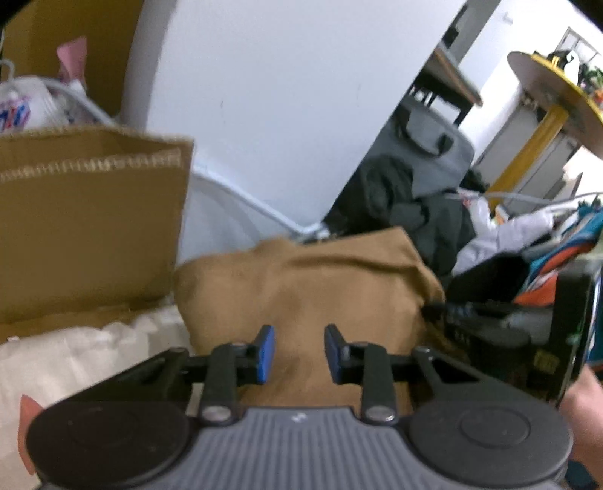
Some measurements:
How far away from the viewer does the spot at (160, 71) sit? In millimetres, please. 126
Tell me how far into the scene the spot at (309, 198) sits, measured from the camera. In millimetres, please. 309
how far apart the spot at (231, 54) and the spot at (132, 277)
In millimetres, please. 209
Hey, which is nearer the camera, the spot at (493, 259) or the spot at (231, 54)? spot at (231, 54)
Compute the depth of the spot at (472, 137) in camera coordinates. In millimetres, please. 1688
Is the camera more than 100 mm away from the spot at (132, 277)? Yep
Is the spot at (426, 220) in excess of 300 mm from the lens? Yep
